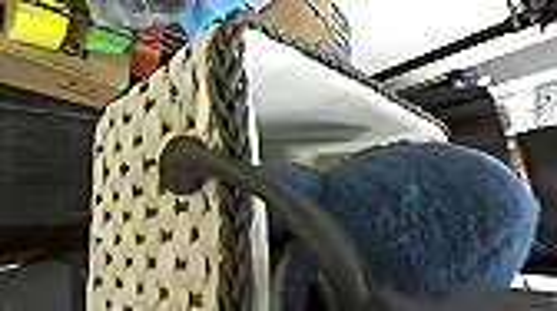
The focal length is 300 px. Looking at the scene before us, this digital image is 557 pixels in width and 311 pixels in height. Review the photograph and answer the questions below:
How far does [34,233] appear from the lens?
0.784 metres
